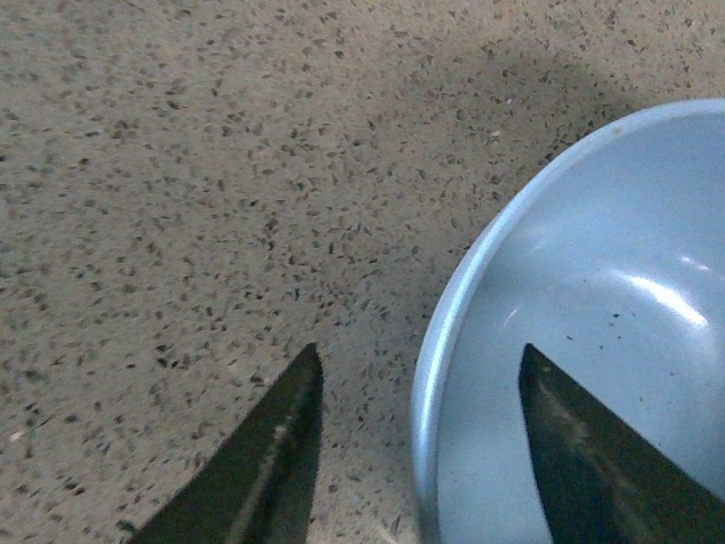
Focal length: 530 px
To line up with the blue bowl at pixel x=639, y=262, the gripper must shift right.
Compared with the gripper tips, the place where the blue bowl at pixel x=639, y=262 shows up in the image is higher.
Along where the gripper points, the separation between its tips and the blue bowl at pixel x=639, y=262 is 0.043 m.
